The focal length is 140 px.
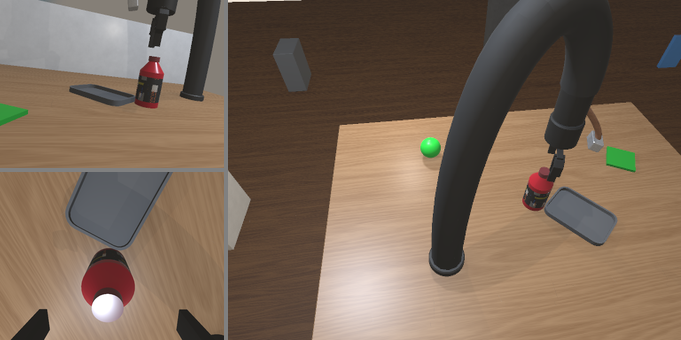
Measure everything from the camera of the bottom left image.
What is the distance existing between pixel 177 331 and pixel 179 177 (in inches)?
9.21

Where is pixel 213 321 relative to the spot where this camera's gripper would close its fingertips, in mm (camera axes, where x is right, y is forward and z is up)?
(217, 192, -95)

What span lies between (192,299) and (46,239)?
310 millimetres

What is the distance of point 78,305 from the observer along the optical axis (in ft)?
0.92

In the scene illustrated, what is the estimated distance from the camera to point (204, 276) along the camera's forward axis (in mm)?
269

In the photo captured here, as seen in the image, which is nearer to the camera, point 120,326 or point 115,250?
point 115,250

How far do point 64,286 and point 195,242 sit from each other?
26.2 centimetres

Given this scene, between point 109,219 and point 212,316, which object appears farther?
point 212,316

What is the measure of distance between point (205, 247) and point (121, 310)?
0.722ft

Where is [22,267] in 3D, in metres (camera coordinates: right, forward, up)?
(-0.170, 0.258, -0.022)

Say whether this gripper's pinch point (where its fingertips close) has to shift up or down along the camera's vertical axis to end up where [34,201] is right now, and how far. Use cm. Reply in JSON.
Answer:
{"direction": "up", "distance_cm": 14.0}

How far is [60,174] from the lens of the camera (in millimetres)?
223

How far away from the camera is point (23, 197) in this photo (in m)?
0.23

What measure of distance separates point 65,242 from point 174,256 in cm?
20.4

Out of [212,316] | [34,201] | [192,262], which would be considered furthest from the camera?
[212,316]

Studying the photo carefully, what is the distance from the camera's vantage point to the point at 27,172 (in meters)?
0.22

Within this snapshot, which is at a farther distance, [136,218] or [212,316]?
[212,316]

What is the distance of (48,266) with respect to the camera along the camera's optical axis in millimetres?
259

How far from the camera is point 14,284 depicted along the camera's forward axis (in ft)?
0.87

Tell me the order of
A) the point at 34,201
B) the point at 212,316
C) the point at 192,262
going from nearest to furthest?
the point at 34,201 < the point at 192,262 < the point at 212,316

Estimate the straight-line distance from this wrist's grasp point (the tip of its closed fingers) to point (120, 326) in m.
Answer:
0.22

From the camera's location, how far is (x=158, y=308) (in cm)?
28.4

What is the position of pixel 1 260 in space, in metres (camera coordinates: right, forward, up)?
(-0.207, 0.255, -0.009)

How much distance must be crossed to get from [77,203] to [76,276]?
132mm

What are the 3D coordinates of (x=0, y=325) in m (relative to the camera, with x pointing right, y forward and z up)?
(-0.235, 0.287, -0.147)

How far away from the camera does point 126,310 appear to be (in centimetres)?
28.3
